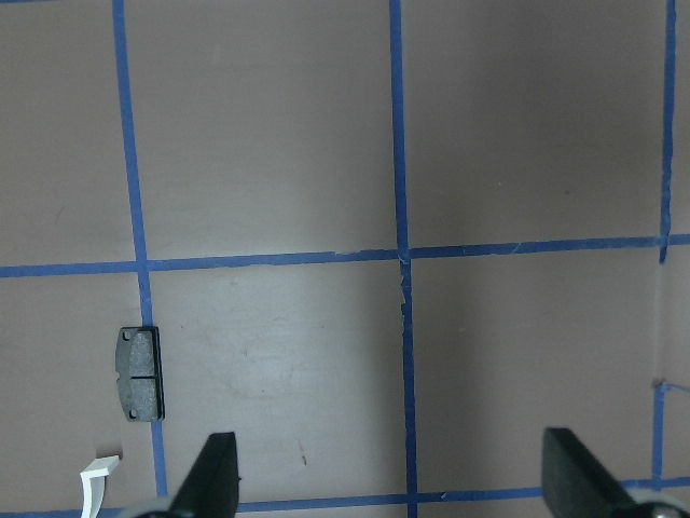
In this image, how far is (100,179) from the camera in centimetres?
44.7

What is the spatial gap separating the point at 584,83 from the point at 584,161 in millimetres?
68

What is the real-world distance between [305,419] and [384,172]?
0.798ft

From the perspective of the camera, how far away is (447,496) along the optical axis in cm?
48.6

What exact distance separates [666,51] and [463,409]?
14.68 inches

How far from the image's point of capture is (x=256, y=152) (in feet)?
1.466

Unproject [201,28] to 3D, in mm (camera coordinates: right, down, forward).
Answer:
(-127, -202, 434)

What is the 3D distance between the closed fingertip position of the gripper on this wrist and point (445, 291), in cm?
31.5

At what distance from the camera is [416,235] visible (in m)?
0.457

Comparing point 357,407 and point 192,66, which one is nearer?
point 192,66

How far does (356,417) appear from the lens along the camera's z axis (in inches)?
18.76

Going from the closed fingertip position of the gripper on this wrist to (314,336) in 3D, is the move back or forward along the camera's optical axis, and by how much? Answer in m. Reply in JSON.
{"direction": "forward", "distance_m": 0.307}

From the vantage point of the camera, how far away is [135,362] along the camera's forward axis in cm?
45.7

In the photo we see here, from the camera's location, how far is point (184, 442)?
47.7 centimetres

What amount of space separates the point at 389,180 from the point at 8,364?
0.393m

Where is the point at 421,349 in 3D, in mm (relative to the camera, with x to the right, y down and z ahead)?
(69, 83, 470)

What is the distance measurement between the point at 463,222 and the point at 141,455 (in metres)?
0.375

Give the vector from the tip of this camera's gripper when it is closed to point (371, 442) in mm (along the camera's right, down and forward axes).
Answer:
(10, 117, 319)

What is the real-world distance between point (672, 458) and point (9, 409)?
63.9cm

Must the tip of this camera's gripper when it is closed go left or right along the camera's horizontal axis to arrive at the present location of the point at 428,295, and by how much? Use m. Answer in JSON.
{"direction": "right", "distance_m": 0.062}

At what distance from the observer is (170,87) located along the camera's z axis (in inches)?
17.29

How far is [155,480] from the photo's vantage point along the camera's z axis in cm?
48.0

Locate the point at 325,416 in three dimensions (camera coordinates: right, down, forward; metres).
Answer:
(-0.022, 0.147, 0.476)

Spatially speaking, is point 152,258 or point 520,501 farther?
point 520,501
